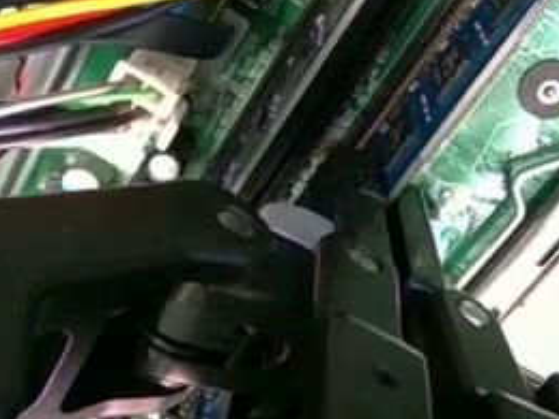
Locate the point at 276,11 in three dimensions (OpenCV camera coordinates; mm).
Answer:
(0, -37, 164)

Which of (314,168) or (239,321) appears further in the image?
(314,168)

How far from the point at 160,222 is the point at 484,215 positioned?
0.302 ft

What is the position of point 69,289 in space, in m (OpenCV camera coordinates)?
(-0.023, 0.009, 0.093)

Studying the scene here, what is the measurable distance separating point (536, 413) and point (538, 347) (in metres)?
0.09

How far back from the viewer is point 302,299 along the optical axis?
119 mm

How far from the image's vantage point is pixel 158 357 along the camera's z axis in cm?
11.2

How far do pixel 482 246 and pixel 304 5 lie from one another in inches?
2.52

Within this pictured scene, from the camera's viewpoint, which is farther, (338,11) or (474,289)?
(474,289)

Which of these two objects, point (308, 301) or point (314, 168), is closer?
point (308, 301)

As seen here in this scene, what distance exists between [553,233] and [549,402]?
63mm

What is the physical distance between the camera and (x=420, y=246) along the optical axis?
0.481ft

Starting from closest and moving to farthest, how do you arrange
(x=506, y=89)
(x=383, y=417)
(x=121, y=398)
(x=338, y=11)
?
(x=383, y=417) < (x=121, y=398) < (x=338, y=11) < (x=506, y=89)

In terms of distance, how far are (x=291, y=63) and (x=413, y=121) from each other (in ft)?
0.08

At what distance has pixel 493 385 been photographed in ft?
0.37

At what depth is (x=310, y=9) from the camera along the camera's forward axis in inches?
6.27

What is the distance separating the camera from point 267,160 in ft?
0.54

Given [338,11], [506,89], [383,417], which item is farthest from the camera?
[506,89]

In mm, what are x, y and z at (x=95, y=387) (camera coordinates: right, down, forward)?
(-23, 23, 107)

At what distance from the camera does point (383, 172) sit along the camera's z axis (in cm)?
16.3

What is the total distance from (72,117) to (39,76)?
0.124 feet

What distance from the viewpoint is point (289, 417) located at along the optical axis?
0.303 feet

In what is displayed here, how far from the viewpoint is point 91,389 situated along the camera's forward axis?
0.350 ft
